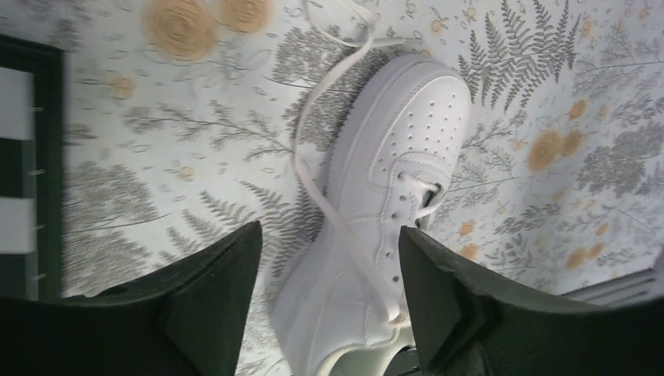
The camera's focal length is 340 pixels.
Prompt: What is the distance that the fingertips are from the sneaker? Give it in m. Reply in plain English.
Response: It measures 0.10 m.

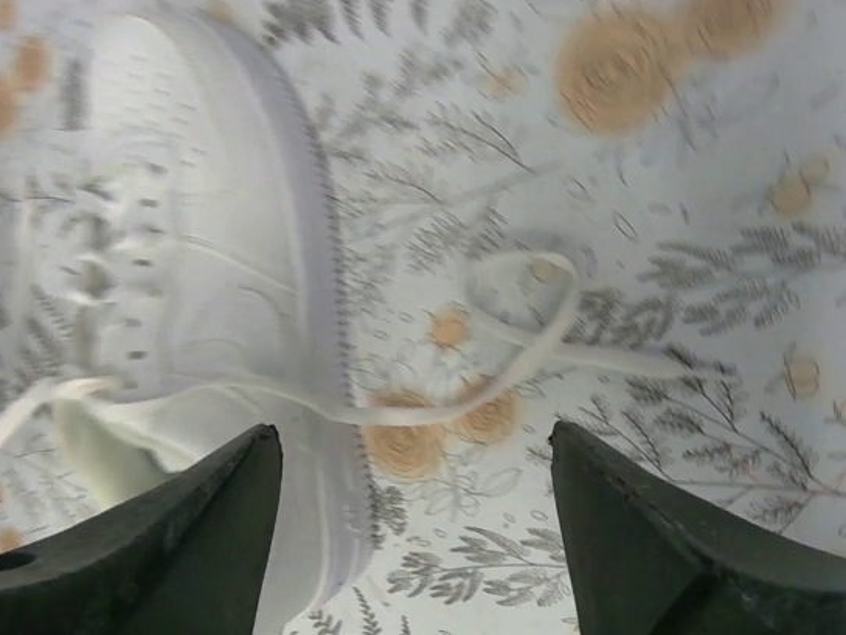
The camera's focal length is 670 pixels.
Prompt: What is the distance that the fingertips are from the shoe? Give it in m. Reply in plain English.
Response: It measures 0.15 m.

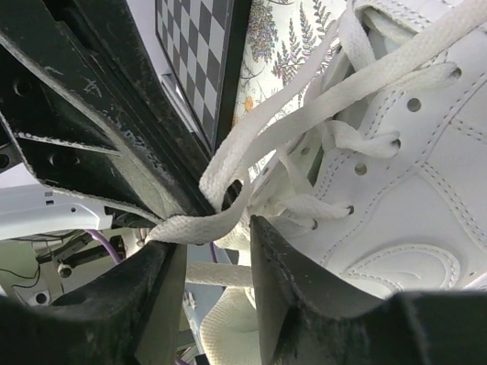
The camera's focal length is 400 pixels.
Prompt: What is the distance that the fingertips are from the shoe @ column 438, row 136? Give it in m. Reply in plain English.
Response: It measures 0.08 m.

